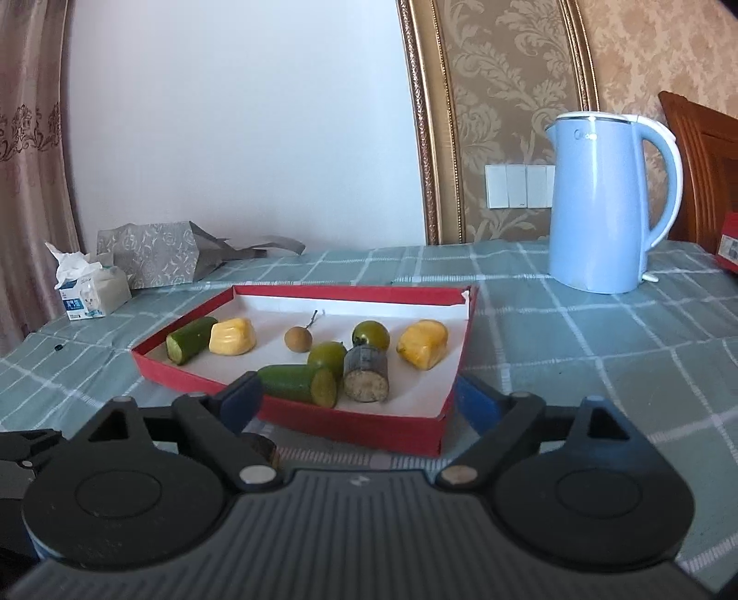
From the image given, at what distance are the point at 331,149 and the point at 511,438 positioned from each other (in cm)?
78.8

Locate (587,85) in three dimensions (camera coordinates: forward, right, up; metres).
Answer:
(0.499, 0.480, 0.432)

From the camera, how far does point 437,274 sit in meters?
0.482

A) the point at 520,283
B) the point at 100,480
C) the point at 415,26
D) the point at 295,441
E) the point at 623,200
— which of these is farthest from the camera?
the point at 415,26

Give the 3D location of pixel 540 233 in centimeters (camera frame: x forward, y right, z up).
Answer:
(64.8, 38.6, 12.3)

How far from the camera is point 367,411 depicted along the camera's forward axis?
0.241 meters

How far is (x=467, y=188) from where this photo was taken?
64.8 cm

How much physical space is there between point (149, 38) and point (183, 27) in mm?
148

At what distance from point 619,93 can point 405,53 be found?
1.697 feet

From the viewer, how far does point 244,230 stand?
876 millimetres

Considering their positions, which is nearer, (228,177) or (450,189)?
(450,189)

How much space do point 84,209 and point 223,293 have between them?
105.0 centimetres

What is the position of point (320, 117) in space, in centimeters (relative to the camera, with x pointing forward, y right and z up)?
(73.3, -8.7, 40.9)

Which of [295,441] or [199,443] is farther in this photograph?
[295,441]

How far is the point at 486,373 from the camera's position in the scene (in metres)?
0.268

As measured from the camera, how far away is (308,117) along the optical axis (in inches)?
28.95

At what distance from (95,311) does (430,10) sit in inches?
34.50

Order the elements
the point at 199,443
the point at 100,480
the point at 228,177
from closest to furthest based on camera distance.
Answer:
the point at 100,480
the point at 199,443
the point at 228,177

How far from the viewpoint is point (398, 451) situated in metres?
0.200

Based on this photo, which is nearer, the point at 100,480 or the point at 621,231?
the point at 100,480

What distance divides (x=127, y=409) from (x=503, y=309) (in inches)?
14.53

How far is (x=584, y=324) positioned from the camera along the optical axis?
1.004 ft

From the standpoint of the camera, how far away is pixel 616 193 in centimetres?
32.5
